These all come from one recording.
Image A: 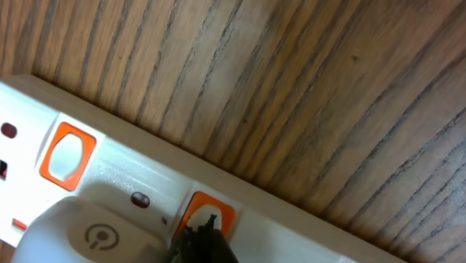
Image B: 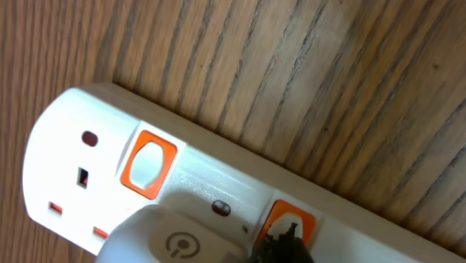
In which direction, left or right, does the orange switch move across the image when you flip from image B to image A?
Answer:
left
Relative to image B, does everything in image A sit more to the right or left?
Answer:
left
